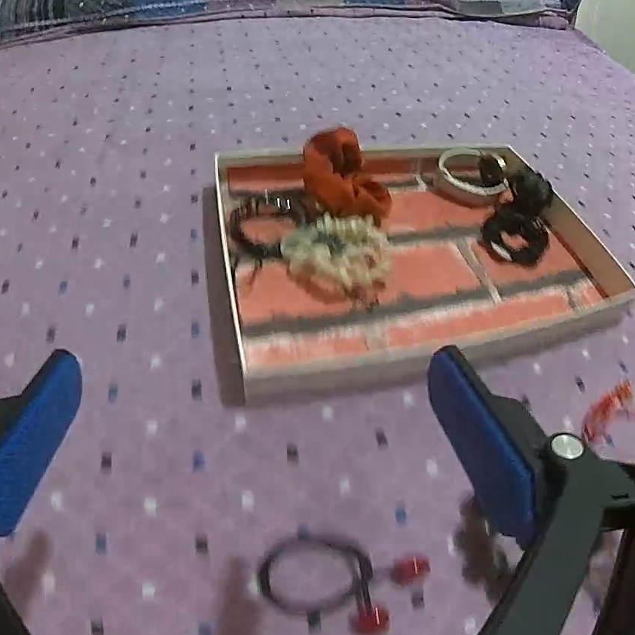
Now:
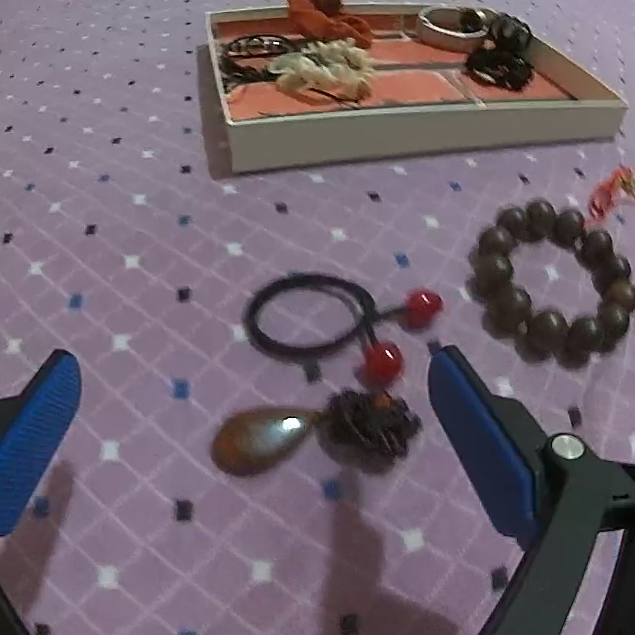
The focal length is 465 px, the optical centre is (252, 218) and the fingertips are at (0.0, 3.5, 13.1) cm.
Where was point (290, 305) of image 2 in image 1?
[297, 563]
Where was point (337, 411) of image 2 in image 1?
out of view
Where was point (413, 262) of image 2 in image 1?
[410, 518]
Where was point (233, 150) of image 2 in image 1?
[245, 375]
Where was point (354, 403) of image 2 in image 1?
out of view
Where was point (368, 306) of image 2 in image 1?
[365, 567]
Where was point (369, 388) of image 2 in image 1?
out of view
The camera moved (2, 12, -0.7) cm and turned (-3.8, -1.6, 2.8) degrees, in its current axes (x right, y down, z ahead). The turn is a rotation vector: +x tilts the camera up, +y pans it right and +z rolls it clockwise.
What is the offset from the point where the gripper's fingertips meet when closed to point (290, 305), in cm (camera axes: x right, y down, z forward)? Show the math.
Match in image 1: (297, 563)
Lens distortion: too large to triangulate
Depth by eye ≈ 20.3 cm
Right of the camera = (x - centre x) · depth / focal length = (290 - 252) · 20.3 / 465 = 1.7 cm
Down from the camera = (y - centre y) · depth / focal length = (305 - 218) · 20.3 / 465 = 3.8 cm
From the fingertips = (right, down, depth) - fingertips = (1.7, 3.8, 20.3) - (0.0, 3.5, 13.1) = (1.7, 0.3, 7.2) cm
Between the fingers? no
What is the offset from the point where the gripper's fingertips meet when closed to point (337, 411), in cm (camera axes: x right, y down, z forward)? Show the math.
Match in image 1: out of view, so can't triangulate
Depth by eye ≈ 15.0 cm
Right of the camera ≈ 3.0 cm
Down from the camera ≈ 6.7 cm
From the fingertips = (right, down, depth) - fingertips = (3.0, 6.7, 15.0) - (0.0, 3.5, 13.1) = (3.0, 3.2, 1.9) cm
Between the fingers? no
